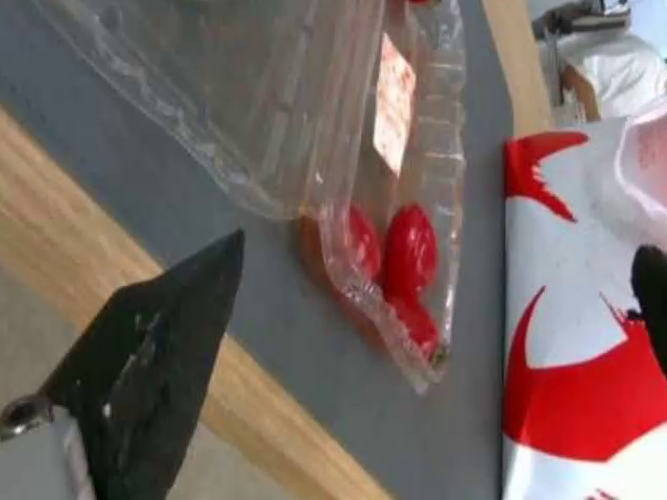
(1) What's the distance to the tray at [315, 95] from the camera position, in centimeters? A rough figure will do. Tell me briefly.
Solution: 21 cm or so.
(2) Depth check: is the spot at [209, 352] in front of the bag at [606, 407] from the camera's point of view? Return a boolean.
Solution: True
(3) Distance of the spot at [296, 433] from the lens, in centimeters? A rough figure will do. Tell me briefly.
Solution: Looks like 19 cm.
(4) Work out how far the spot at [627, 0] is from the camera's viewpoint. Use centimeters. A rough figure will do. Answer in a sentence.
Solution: It's roughly 291 cm from the lens.
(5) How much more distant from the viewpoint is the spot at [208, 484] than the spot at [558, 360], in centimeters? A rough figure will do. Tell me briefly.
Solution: 62 cm.
